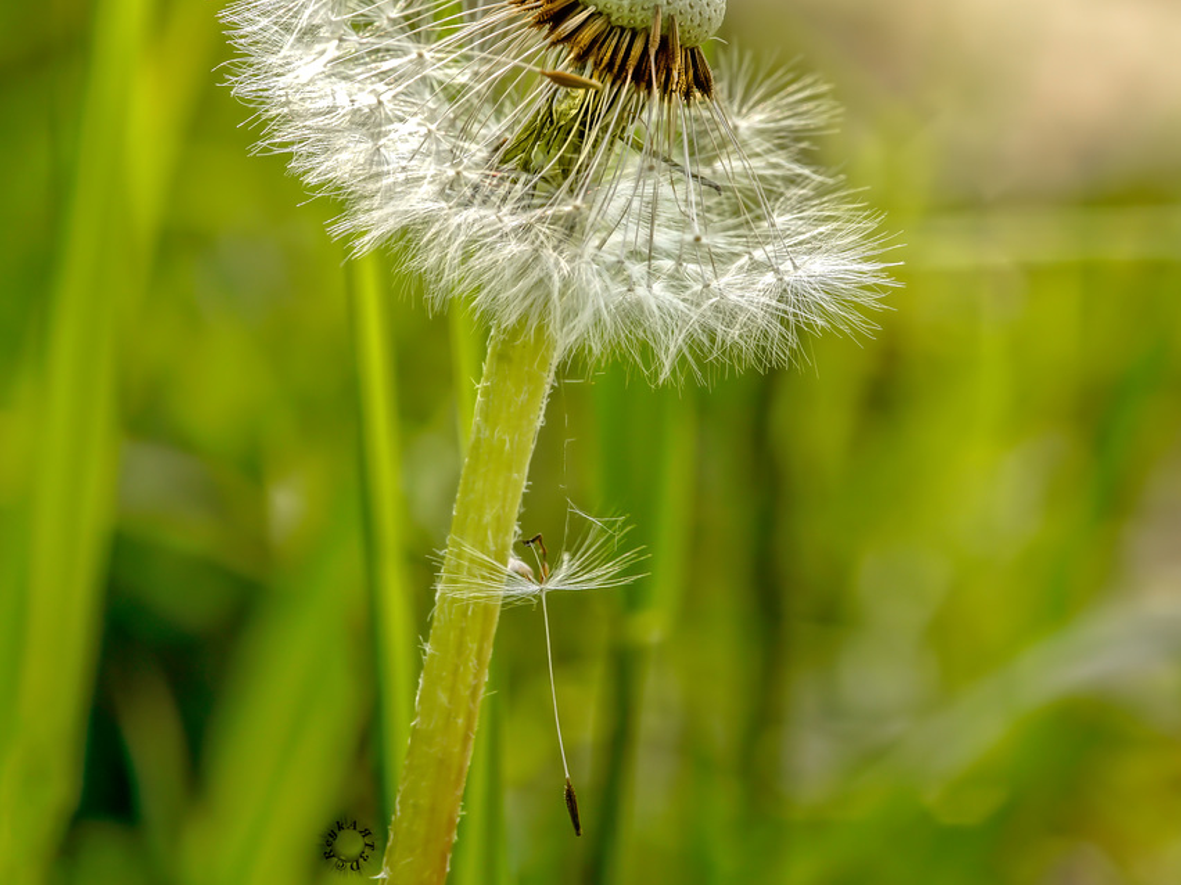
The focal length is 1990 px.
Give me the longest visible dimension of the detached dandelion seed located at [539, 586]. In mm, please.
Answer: 17 millimetres.
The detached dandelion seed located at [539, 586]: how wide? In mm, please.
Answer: 11 millimetres.
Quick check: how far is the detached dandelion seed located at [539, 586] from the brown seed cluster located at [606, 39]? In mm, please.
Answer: 28 millimetres.
